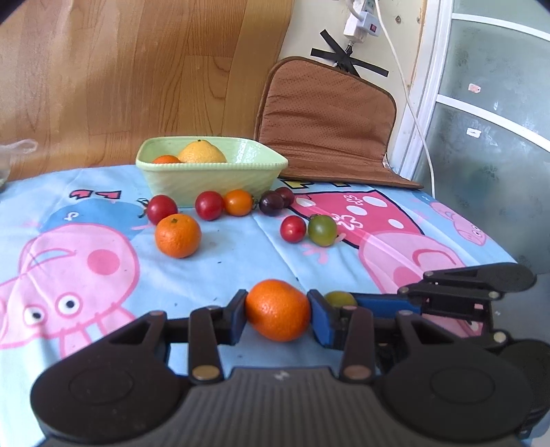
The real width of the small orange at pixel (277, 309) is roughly 4 centimetres.
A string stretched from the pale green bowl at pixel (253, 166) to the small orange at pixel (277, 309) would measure 17 centimetres.
